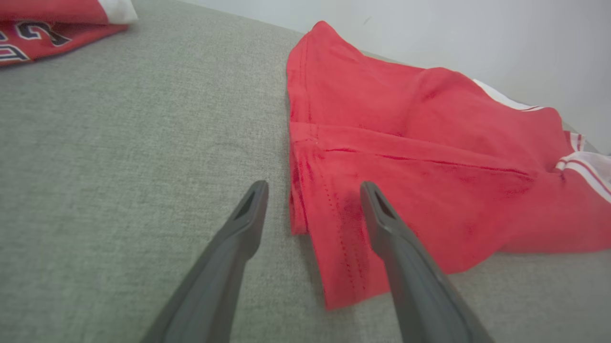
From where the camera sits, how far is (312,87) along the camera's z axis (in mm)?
196

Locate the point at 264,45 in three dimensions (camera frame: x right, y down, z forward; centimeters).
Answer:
(-4.3, -13.7, 22.9)

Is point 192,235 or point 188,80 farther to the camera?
point 188,80

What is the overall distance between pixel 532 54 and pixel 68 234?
0.859m

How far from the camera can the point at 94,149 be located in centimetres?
11.1

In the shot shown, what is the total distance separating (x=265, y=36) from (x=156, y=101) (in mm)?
160

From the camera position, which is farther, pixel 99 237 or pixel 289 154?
pixel 289 154

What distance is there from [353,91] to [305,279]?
16.6 cm

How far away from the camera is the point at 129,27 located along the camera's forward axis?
18.3 centimetres

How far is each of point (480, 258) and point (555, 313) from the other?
71 millimetres

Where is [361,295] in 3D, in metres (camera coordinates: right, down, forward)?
(0.026, 0.054, 0.109)

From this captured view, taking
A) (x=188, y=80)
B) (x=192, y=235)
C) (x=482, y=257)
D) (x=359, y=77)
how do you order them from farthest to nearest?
(x=359, y=77)
(x=188, y=80)
(x=482, y=257)
(x=192, y=235)

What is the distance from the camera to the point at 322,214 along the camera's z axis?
118mm

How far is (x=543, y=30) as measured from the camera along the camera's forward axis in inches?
19.36

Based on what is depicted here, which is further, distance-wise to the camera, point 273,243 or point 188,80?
point 188,80

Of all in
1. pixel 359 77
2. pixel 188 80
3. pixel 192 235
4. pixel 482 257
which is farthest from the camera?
pixel 359 77

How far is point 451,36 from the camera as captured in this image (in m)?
0.496

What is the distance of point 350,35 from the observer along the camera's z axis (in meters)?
0.479

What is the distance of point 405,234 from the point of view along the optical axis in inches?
3.07

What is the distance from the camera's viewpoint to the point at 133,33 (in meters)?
0.178

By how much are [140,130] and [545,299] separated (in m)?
0.274

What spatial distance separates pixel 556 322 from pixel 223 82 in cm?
27.9

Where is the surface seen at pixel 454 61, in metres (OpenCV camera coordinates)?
(0.352, -0.287, 0.539)
